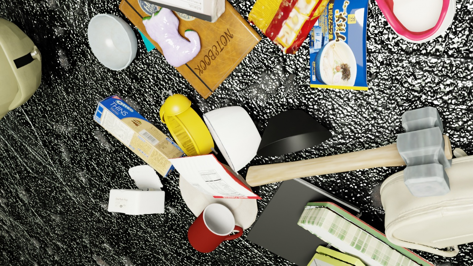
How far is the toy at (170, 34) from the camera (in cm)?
57.6
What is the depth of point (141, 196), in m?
0.76
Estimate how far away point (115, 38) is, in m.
0.64
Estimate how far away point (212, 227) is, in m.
0.68
